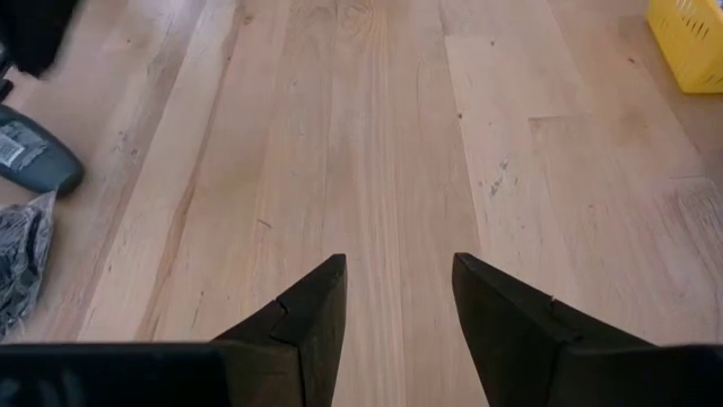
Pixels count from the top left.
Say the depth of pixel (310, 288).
About 8.0 centimeters
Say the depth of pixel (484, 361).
About 8.4 centimeters
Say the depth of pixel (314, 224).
About 23.1 centimeters
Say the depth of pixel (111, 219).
About 25.0 centimeters
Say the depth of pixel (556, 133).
About 24.5 centimeters
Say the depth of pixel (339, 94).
About 28.8 centimeters
